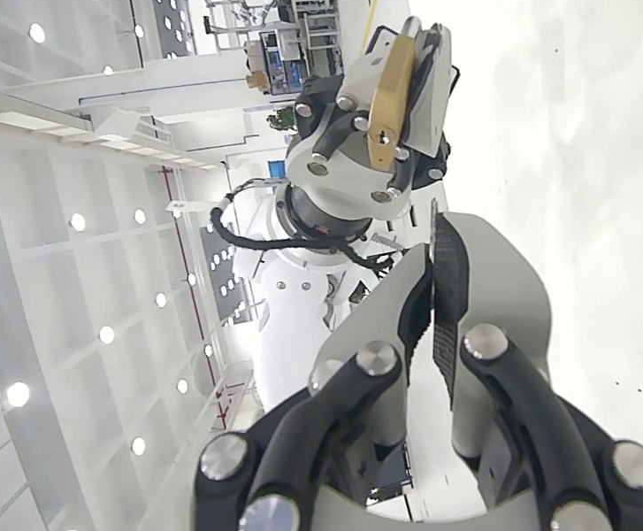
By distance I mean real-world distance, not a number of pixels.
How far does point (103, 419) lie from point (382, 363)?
252.90 inches

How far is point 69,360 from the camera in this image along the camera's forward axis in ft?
17.369

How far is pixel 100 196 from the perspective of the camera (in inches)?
243.78

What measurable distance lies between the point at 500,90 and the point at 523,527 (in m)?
0.424

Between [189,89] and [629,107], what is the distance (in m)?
6.552

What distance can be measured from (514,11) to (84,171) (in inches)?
258.42

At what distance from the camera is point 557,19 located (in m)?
0.285

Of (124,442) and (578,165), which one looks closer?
(578,165)

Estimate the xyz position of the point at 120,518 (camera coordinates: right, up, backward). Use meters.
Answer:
(-2.368, -2.994, -5.577)

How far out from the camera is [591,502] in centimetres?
6.4

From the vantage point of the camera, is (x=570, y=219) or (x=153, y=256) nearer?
(x=570, y=219)

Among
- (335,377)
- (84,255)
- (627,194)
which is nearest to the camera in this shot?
(335,377)

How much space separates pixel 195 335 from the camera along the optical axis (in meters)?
7.448

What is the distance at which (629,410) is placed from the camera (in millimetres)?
299

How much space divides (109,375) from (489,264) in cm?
645.8

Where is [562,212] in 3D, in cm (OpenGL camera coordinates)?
(20.5, 4.5, -33.7)

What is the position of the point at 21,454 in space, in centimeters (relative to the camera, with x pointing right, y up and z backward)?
(-292.4, -184.5, -468.6)

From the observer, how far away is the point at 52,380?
5.004 m

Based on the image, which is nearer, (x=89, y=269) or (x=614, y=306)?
(x=614, y=306)

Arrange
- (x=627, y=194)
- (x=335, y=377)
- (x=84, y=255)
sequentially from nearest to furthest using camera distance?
(x=335, y=377) < (x=627, y=194) < (x=84, y=255)

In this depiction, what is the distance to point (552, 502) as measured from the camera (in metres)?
0.066

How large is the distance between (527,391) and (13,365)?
5.570m

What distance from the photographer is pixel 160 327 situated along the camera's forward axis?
271.15 inches
